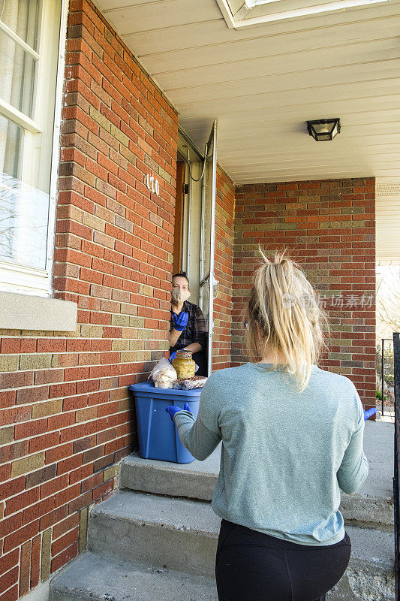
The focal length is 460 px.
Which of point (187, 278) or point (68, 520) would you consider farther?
point (187, 278)

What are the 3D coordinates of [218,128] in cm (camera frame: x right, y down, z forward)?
(18, -164, 436)

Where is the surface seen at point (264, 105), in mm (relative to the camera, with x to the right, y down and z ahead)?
(547, -1650, 3883)

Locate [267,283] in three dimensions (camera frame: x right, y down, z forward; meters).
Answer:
(0.20, -0.05, 1.39)

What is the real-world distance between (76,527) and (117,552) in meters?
0.29

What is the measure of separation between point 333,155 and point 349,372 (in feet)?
8.18

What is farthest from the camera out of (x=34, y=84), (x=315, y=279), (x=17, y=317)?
(x=315, y=279)

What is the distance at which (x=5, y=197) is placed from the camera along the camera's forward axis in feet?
7.38

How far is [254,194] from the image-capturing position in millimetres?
5844

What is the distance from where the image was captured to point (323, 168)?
524 centimetres

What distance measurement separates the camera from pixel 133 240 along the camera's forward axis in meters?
3.27

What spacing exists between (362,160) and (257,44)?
234cm

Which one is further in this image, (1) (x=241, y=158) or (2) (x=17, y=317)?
(1) (x=241, y=158)

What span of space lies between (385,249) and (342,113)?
5690mm

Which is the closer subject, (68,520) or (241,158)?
(68,520)

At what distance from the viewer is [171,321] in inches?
166

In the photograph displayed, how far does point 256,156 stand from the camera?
16.4 ft

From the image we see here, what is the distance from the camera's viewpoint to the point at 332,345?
18.1 ft

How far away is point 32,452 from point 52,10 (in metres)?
2.42

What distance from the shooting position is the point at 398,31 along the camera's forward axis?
9.48 feet

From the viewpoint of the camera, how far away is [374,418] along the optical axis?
5.38 meters

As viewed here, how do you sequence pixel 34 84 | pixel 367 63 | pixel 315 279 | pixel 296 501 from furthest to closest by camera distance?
pixel 315 279 > pixel 367 63 > pixel 34 84 > pixel 296 501

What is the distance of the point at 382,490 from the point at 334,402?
1793 mm
